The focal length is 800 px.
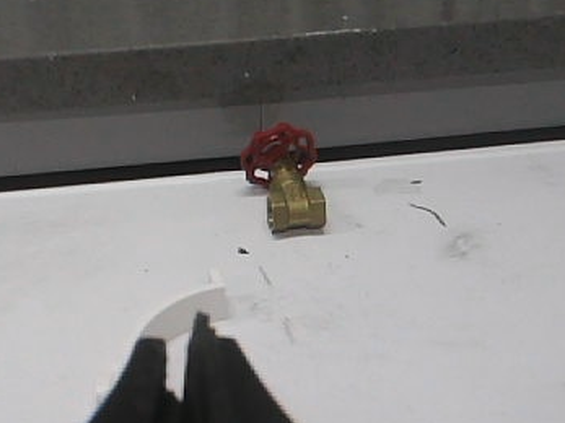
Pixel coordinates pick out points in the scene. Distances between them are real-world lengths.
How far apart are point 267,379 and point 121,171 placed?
245mm

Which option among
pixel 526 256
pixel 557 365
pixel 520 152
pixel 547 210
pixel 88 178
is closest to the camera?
pixel 557 365

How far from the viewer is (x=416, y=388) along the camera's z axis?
1.230 ft

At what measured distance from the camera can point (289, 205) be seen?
1.595 ft

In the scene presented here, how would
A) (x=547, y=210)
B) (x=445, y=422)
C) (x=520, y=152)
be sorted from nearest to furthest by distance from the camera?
(x=445, y=422) → (x=547, y=210) → (x=520, y=152)

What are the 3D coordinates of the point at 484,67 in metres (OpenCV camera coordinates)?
(0.139, -0.100, 0.577)

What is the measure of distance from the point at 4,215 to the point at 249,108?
0.184m

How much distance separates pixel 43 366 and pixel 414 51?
330 millimetres

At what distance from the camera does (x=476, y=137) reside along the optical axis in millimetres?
610

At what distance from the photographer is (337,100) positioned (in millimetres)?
570

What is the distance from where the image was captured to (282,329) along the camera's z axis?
412 mm

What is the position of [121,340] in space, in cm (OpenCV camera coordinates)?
(-8.2, 6.6, 40.0)

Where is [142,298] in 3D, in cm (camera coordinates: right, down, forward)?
(-7.7, 4.8, 43.4)

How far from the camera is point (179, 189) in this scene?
21.68 inches

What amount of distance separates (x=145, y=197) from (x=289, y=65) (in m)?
0.133

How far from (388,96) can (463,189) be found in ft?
0.276

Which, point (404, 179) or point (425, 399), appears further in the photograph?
point (404, 179)

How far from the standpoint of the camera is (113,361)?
0.386 metres

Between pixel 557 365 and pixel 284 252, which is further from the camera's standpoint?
pixel 284 252

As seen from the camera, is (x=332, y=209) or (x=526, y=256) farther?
(x=332, y=209)

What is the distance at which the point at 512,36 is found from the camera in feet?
1.865

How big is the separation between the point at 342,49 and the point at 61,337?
0.275m

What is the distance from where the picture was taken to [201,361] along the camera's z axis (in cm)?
11.5
